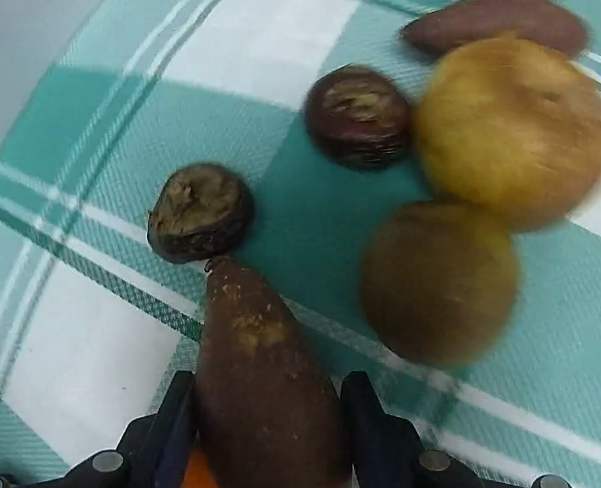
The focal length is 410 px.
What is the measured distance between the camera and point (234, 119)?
172mm

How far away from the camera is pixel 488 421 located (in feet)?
0.390

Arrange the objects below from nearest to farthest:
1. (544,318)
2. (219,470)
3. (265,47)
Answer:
1. (219,470)
2. (544,318)
3. (265,47)

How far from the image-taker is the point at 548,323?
125mm

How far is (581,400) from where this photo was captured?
11.4cm

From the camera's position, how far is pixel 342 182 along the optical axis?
154 mm

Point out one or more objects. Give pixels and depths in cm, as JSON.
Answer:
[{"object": "dark-brown sweet potato", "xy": [266, 407], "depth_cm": 9.5}]

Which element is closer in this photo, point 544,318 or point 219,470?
point 219,470

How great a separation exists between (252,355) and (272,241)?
0.057 metres

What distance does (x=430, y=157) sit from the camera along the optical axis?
0.121 metres

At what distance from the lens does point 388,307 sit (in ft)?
0.335

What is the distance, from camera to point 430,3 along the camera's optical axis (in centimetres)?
17.7

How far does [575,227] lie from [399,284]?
89mm

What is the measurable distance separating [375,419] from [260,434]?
0.092ft

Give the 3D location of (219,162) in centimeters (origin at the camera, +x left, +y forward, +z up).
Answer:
(3.3, 16.6, 3.4)

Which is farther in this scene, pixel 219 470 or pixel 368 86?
pixel 368 86

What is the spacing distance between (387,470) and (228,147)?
137 millimetres

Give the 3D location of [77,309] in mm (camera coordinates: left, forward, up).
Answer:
(95, 157, -27)
